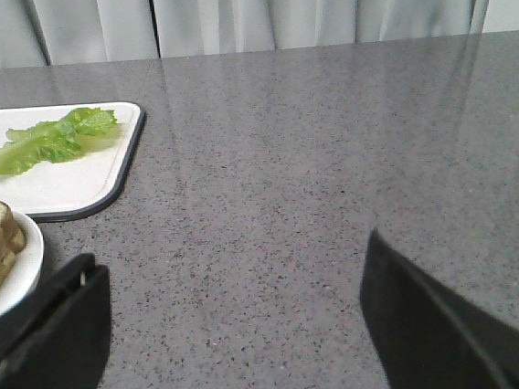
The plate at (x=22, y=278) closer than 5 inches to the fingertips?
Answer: no
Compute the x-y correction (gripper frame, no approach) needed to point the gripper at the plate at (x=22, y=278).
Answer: 6.3 inches to the left, 5.4 inches down
